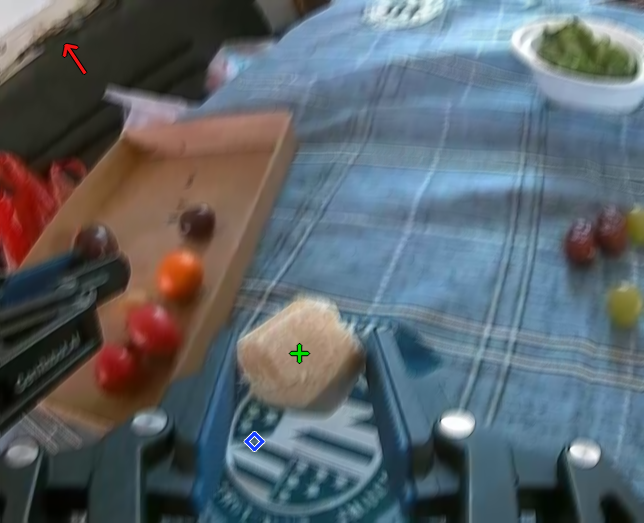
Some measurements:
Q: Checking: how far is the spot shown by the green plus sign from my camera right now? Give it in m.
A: 0.109 meters
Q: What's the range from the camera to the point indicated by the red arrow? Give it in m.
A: 0.983 meters
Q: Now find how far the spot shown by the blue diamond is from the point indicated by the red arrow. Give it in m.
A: 1.263 meters
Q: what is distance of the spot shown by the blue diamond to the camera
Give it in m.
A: 0.215 meters
